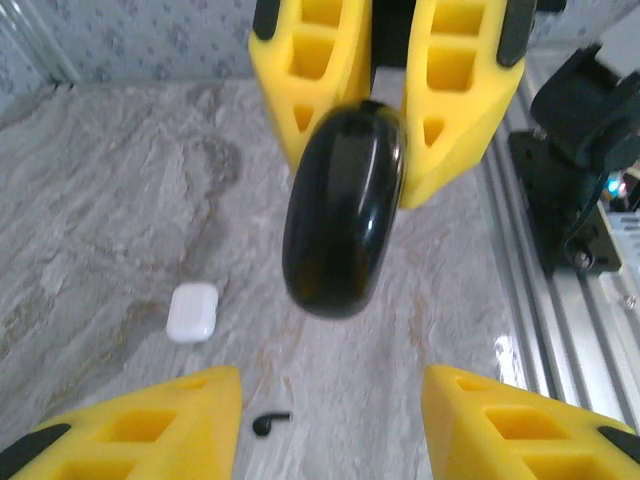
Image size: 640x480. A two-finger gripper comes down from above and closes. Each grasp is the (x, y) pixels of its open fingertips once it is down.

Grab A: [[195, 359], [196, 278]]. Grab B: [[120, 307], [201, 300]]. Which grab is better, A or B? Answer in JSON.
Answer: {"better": "A", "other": "finger_hits_object"}

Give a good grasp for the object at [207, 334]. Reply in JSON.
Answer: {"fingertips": [[163, 317], [228, 314]]}

